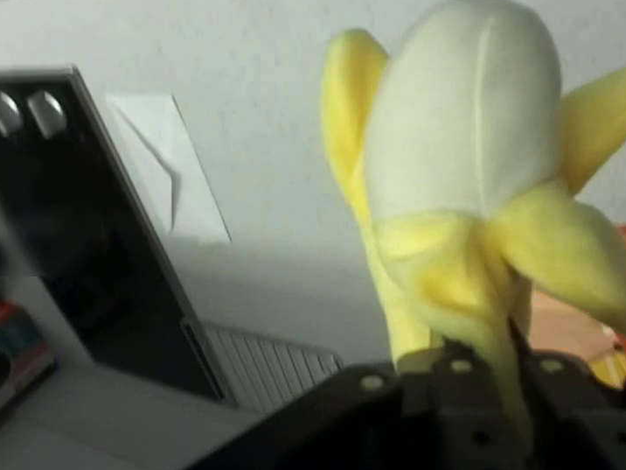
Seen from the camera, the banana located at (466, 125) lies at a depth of 142 mm.
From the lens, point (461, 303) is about 140 mm away.
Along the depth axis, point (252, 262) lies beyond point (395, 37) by 237 mm.
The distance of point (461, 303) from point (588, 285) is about 27 mm.
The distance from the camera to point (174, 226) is 700 mm.
